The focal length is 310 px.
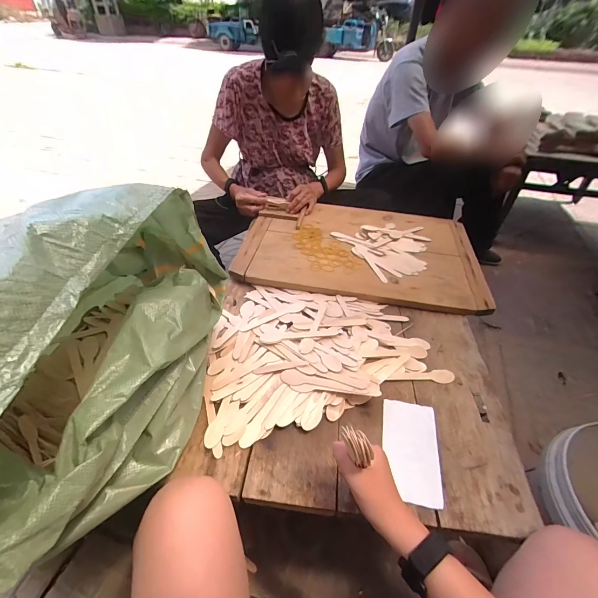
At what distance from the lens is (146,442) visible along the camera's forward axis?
41.9 centimetres

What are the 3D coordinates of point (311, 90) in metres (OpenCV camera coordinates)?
(0.043, -0.710, 1.070)

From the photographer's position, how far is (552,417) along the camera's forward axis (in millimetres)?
997

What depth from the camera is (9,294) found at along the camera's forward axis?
0.25m

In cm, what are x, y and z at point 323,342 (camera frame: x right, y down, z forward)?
(4.7, 8.6, 61.0)

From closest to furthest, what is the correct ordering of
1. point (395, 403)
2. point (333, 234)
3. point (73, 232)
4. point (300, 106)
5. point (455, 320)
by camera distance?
point (73, 232) → point (395, 403) → point (455, 320) → point (333, 234) → point (300, 106)

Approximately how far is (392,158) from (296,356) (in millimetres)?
1179

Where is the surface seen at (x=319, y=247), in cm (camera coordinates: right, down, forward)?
(5.7, -14.3, 86.8)

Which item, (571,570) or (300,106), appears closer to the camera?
(571,570)

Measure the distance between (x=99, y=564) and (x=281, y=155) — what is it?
1242 millimetres

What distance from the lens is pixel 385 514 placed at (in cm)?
35.6

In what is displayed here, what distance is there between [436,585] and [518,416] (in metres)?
0.95

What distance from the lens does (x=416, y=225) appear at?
1000 mm

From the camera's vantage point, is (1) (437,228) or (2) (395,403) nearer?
(2) (395,403)

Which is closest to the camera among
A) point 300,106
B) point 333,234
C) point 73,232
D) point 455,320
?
point 73,232

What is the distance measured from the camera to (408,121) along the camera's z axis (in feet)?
3.98

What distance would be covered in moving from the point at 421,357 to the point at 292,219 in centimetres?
55.2

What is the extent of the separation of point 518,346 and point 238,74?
1.37 metres

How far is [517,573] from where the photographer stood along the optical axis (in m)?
0.37

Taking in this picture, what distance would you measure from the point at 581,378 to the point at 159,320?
1323 millimetres

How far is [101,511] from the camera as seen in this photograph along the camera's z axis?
357 millimetres

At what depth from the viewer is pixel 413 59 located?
113.7 cm

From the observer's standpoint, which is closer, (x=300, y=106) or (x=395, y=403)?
(x=395, y=403)
